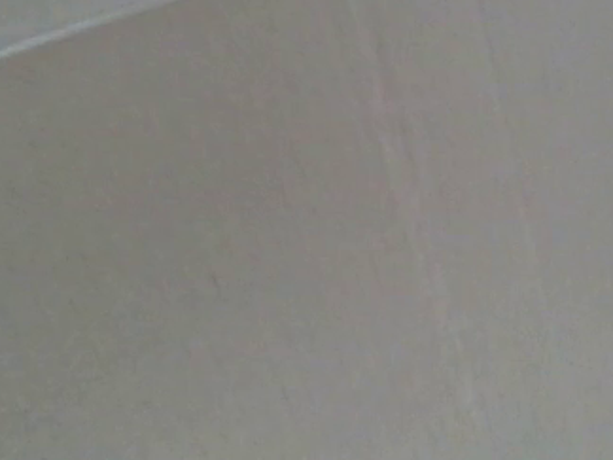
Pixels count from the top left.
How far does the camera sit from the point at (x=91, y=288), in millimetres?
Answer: 103 millimetres
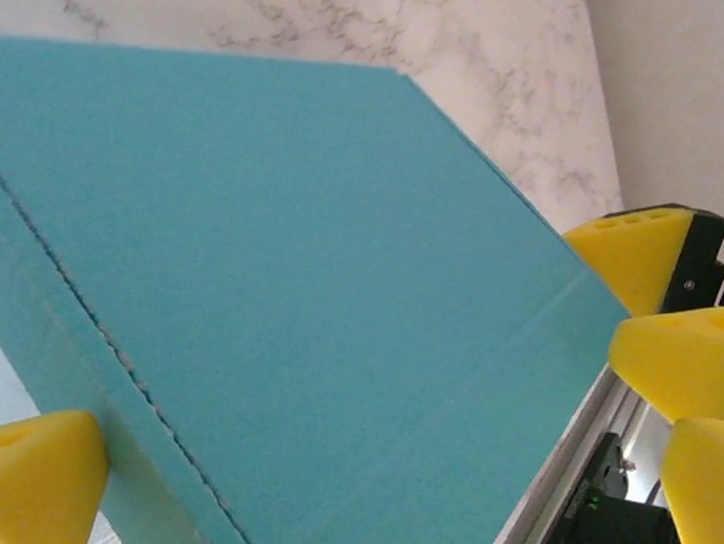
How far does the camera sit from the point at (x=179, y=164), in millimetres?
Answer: 135 millimetres
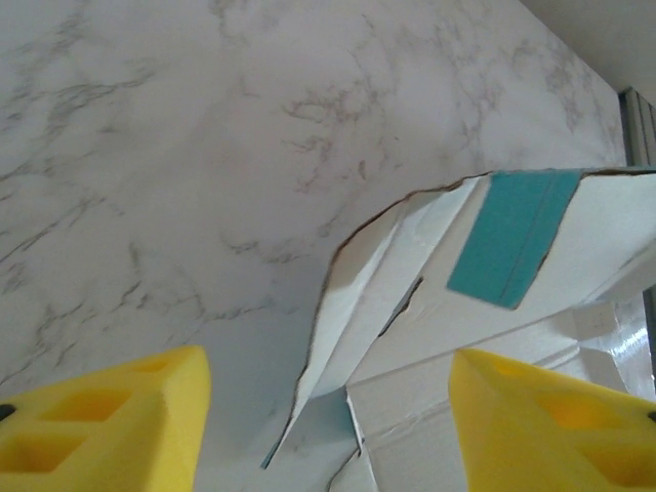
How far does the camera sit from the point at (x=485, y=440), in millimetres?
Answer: 76 millimetres
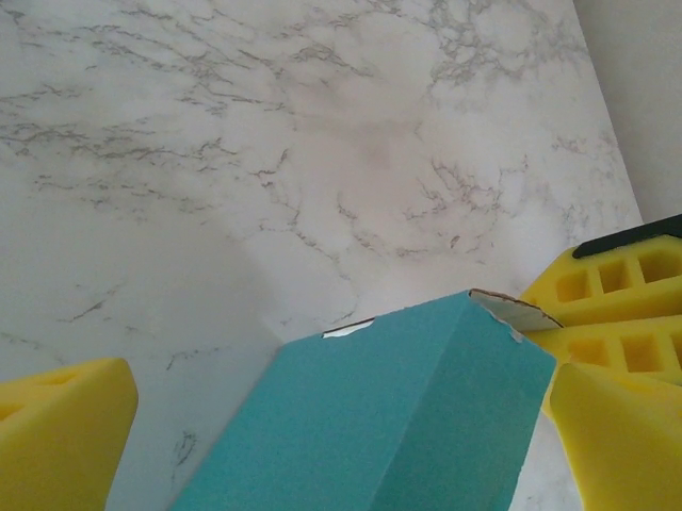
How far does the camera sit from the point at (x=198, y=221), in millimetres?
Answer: 201 millimetres
